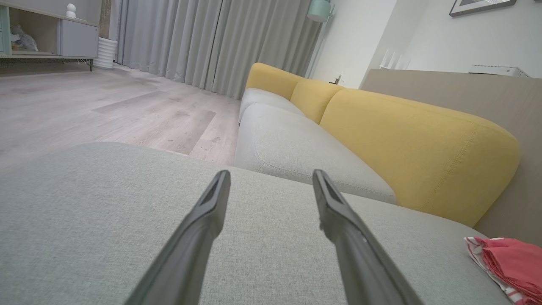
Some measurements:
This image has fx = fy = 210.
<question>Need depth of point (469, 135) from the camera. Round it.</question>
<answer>Around 0.6 m.</answer>
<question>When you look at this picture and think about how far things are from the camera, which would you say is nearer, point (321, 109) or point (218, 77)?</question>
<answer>Point (321, 109), it seems.</answer>
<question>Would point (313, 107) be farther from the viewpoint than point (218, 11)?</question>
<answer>Nope.</answer>
